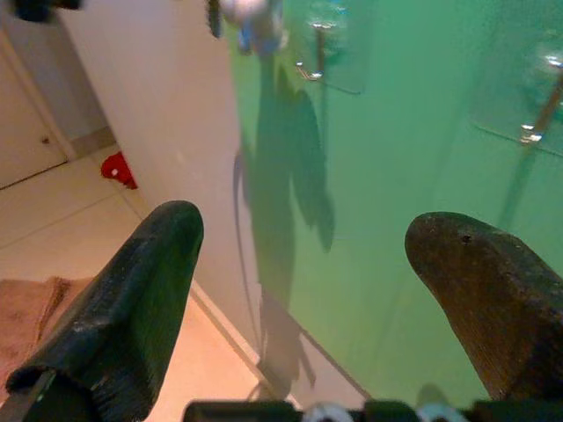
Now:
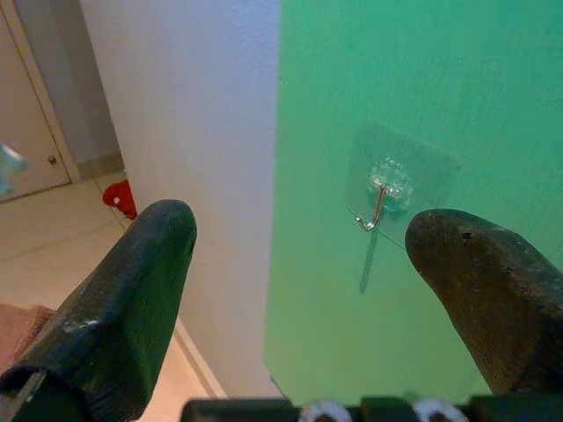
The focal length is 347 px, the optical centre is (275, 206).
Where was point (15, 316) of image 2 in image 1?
[34, 289]
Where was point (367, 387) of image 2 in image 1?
[346, 264]
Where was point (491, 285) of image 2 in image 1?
on the gripper
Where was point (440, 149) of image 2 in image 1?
out of view
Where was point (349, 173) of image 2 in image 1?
[291, 30]
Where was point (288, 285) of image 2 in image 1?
[265, 187]
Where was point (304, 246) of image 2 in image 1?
[270, 136]
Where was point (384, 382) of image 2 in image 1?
[359, 252]
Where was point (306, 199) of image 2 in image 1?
[261, 80]
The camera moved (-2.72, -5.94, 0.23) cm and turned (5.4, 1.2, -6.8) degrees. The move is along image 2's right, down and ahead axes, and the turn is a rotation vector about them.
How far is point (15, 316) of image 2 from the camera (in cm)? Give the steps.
In image 1: (34, 289)
Lens distortion: small
With the camera's turn undone = (34, 289) rotated by (-5.4, -1.2, 6.8) degrees = (7, 295)
Shift in y = 295 - 316 = -21 px
Pixels from centre = 295 - 206 = 89 px
Depth = (focal length * move down - pixels from centre * move ahead) / shift = (347 * (-5.94) - 89 * 0.23) / (-21) = (-2061.18 - 20.47) / (-21) = -2081.65 / (-21) = 99.1 cm
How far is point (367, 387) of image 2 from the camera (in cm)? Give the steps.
In image 1: (346, 264)
Lens distortion: small
With the camera's turn undone = (346, 264) rotated by (-5.4, -1.2, 6.8) degrees = (330, 306)
Shift in y = 306 - 387 = -81 px
Pixels from centre = 306 - 206 = 100 px
Depth = (focal length * move down - pixels from centre * move ahead) / shift = (347 * (-5.94) - 100 * 0.23) / (-81) = (-2061.18 - 23) / (-81) = -2084.18 / (-81) = 25.7 cm
